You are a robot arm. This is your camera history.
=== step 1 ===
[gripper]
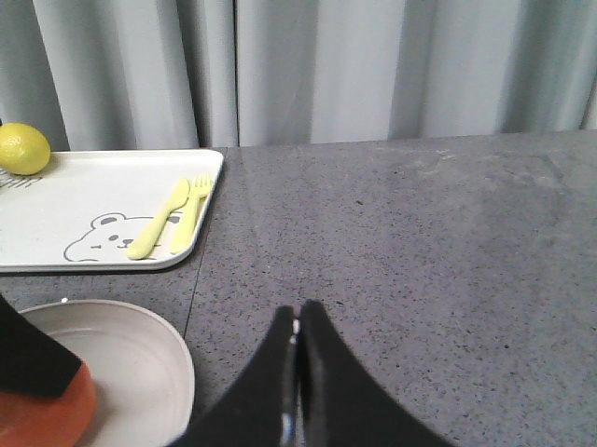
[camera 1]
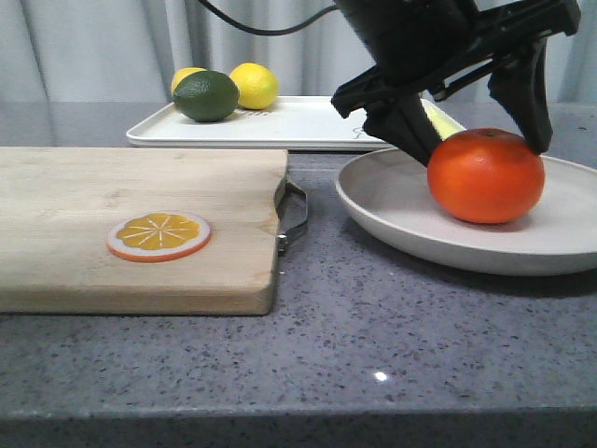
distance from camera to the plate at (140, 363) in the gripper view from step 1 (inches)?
12.9 inches

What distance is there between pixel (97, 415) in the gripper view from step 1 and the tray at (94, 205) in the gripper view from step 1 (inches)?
11.4 inches

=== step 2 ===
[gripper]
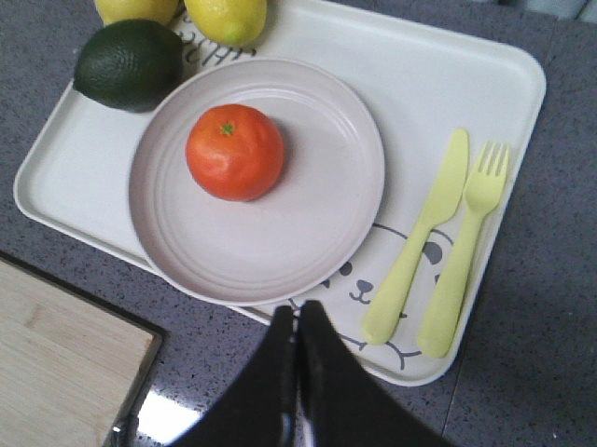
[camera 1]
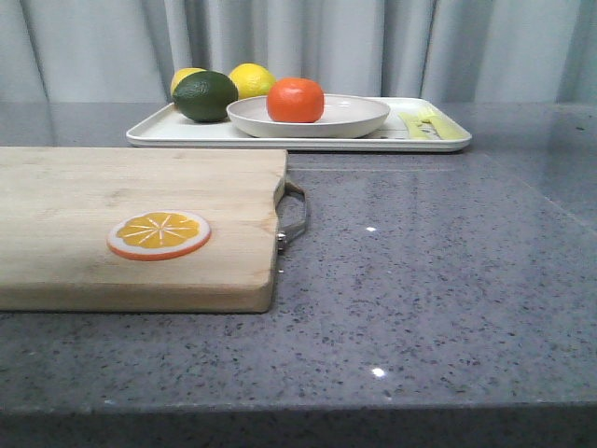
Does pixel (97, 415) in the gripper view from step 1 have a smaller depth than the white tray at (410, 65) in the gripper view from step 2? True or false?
true

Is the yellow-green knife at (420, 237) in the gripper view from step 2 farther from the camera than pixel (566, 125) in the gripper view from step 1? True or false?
false

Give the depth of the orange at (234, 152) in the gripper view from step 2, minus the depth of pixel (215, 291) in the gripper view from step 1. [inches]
-3.3 inches

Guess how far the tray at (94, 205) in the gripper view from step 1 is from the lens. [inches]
20.8 inches

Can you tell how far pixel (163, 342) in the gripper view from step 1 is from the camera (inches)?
12.8 inches

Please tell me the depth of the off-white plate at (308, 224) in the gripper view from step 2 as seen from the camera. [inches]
13.7 inches

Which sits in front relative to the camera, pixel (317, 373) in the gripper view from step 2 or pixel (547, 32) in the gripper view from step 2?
pixel (317, 373) in the gripper view from step 2

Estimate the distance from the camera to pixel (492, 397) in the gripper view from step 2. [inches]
11.7 inches

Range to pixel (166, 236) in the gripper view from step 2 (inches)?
14.1 inches

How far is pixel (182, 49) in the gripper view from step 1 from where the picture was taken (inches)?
25.0 inches

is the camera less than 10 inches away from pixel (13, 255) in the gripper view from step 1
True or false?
false

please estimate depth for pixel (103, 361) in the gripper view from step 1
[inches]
13.2 inches

